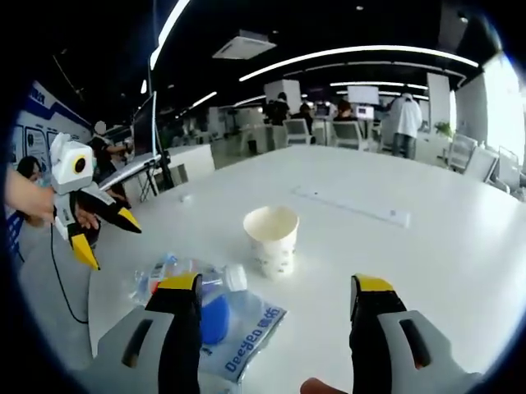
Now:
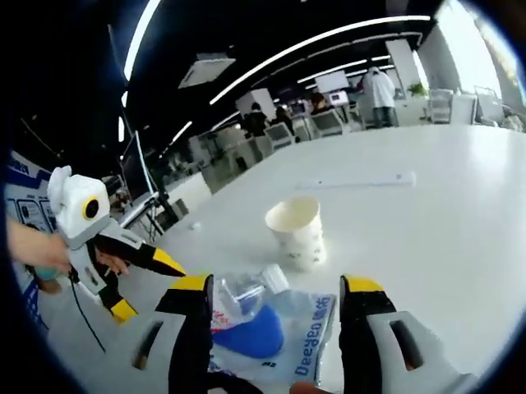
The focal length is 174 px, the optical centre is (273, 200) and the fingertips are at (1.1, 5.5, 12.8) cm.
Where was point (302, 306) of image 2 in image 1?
[253, 310]
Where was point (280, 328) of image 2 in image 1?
[227, 322]
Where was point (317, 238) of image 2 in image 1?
[287, 253]
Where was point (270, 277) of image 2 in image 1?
[230, 276]
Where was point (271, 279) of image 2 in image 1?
[231, 278]
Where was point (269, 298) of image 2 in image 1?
[225, 292]
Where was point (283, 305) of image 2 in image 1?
[237, 303]
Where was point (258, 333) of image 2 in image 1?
[207, 319]
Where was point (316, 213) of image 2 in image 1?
[292, 229]
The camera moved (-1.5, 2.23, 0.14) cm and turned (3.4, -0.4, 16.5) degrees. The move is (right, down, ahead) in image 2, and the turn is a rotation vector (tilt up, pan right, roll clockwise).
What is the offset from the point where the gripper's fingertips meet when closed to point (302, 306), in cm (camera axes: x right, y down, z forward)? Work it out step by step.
Match in image 1: (253, 310)
Lens distortion: too large to triangulate
Depth by eye ≈ 16.2 cm
Right of the camera ≈ 3.1 cm
Down from the camera ≈ 11.5 cm
Offset = (right, down, depth) - fingertips = (3.1, 11.5, 16.2) - (1.1, 5.5, 12.8) = (2.0, 6.0, 3.4) cm
Would the fingertips close on that exact spot? no
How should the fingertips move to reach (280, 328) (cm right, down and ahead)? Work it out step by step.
Match in image 1: (227, 322)
Lens distortion: too large to triangulate
Depth by eye ≈ 14.6 cm
Right of the camera ≈ 0.8 cm
Down from the camera ≈ 13.5 cm
Offset = (right, down, depth) - fingertips = (0.8, 13.5, 14.6) - (1.1, 5.5, 12.8) = (-0.3, 8.0, 1.8) cm
Would the fingertips close on that exact spot? no
